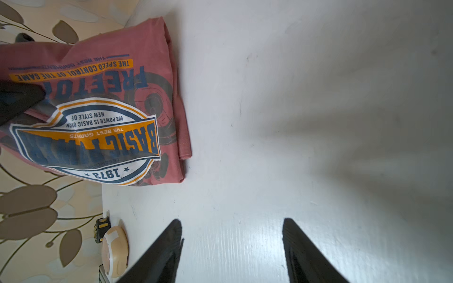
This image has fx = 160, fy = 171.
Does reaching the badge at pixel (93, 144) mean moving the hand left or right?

Left, as far as I can tell.

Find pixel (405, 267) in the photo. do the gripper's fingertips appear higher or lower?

In the photo, the gripper's fingertips appear higher than pixel (405, 267).

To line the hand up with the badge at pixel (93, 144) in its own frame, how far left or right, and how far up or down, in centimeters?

The gripper should go 20.1 centimeters left and 2.5 centimeters down.

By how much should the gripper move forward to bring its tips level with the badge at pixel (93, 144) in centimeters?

The badge at pixel (93, 144): 14.5 centimeters.

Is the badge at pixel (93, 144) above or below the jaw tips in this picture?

The badge at pixel (93, 144) appears above the jaw tips in the picture.

